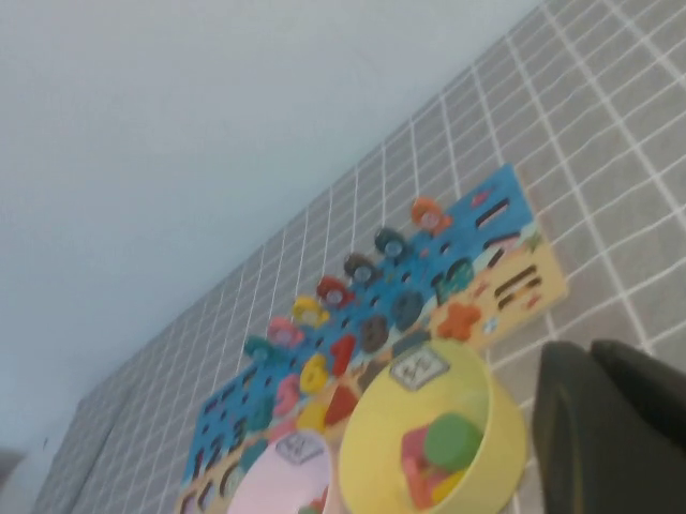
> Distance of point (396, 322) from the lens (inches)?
Roughly 20.0 in.
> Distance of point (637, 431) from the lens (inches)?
Roughly 3.2 in.
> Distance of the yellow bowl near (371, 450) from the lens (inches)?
Roughly 16.5 in.
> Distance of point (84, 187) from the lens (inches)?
Roughly 34.4 in.
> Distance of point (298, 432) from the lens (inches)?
Roughly 18.9 in.
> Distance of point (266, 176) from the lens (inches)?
Roughly 33.1 in.
